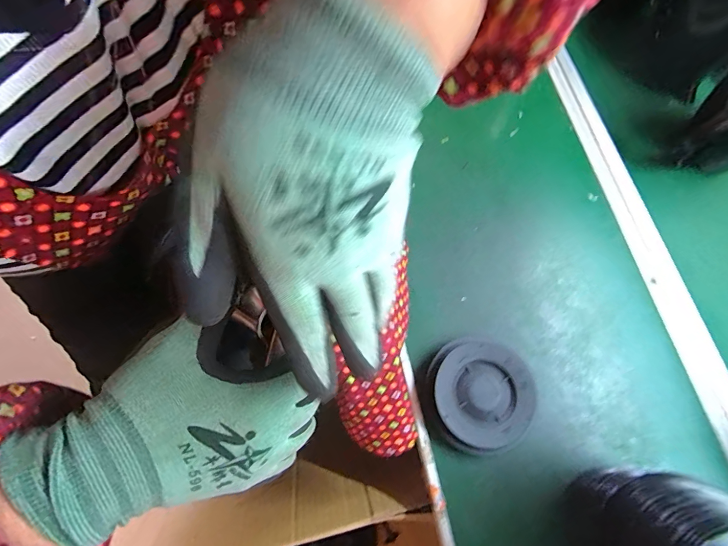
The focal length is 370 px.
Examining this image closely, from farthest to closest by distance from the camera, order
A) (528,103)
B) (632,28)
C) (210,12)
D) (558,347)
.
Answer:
(632,28) > (528,103) > (558,347) > (210,12)

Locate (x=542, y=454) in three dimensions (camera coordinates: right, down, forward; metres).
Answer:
(0.199, 0.203, 0.414)

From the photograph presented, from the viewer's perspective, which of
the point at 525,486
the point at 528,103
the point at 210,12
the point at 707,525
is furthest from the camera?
the point at 528,103

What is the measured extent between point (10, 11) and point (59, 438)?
0.18 meters

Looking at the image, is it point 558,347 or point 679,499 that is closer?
point 679,499

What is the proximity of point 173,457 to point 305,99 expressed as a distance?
0.17 meters

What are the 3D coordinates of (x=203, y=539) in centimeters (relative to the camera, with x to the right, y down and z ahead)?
(-18.1, 30.1, 41.9)

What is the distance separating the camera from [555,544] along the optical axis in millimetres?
383

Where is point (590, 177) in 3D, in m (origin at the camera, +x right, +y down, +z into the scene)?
(0.325, -0.137, 0.531)

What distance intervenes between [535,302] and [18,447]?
477 mm

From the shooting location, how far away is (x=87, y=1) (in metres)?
0.15

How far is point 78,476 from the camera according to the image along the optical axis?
6.54 inches

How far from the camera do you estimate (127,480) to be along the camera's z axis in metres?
0.17

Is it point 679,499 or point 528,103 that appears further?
point 528,103

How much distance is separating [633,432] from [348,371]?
34.1 centimetres

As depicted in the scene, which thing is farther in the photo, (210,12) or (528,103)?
(528,103)

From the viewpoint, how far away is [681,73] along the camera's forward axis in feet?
1.94

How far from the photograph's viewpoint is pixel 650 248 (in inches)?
19.26

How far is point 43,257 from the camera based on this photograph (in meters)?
0.21

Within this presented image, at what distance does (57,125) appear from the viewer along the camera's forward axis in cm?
17.2

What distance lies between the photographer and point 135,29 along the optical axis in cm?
17.1

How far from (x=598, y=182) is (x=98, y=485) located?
61.9 cm

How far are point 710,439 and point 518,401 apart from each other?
0.23 metres
